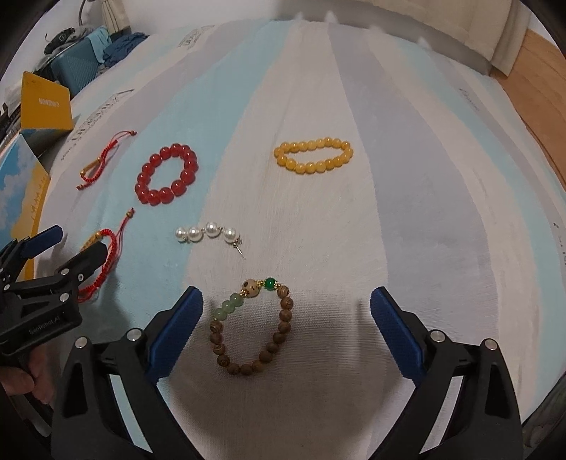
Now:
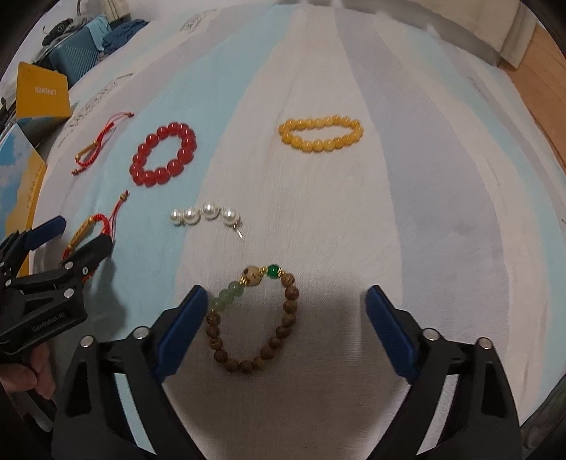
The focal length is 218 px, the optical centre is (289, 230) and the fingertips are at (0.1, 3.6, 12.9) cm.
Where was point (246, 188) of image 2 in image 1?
[245, 208]
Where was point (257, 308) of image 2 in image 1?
[256, 317]
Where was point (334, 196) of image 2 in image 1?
[324, 215]
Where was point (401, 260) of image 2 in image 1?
[387, 272]
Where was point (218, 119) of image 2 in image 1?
[217, 141]
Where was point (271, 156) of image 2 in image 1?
[268, 178]
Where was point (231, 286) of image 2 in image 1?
[233, 297]
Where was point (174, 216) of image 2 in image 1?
[179, 234]
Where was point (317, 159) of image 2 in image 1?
[310, 180]
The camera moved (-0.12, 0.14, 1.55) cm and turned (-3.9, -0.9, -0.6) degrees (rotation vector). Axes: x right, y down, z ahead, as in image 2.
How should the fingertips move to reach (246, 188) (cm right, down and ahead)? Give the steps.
In image 1: (245, 208)
Lens distortion: small
Without the rotation = (245, 208) rotated by (3.9, 0.9, 0.6) degrees = (248, 193)
Shift in y = 193 − 188 = 5 px, too small to triangulate
Depth by eye ≈ 15.6 cm
Right of the camera = (x − centre x) × depth / focal length = (246 − 289) × 15.6 / 218 = -3.1 cm
Down from the camera = (y − centre y) × depth / focal length = (188 − 230) × 15.6 / 218 = -3.0 cm
Offset = (right, down, depth) − fingertips = (-3.1, -3.0, 15.6) − (0.1, 3.6, 12.9) = (-3.2, -6.6, 2.7) cm
Between the fingers? no
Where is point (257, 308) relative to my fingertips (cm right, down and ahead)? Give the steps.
In image 1: (256, 317)
Lens distortion: small
Without the rotation = (256, 317) rotated by (3.9, 0.9, 0.6) degrees = (259, 300)
Shift in y = 300 − 308 = -8 px, too small to triangulate
Depth by eye ≈ 12.1 cm
Right of the camera ≈ -1.9 cm
Down from the camera ≈ 4.6 cm
Offset = (right, down, depth) − fingertips = (-1.9, 4.6, 12.1) − (0.1, 3.6, 12.9) = (-2.0, 1.0, -0.8) cm
Between the fingers? yes
